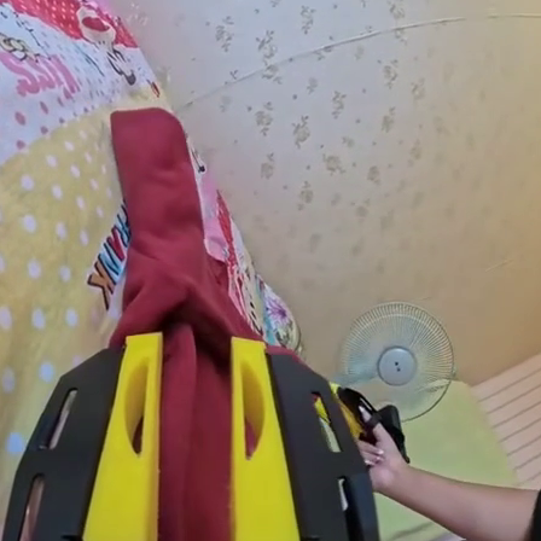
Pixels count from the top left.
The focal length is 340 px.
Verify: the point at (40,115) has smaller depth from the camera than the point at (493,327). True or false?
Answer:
True.
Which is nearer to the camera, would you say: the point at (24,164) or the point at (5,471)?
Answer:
The point at (5,471).
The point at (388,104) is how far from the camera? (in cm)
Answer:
~148.1 cm.
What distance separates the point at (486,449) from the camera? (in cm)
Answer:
~228.4 cm.
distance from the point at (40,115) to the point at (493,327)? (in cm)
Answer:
~315.2 cm.
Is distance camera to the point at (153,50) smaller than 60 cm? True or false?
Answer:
False.
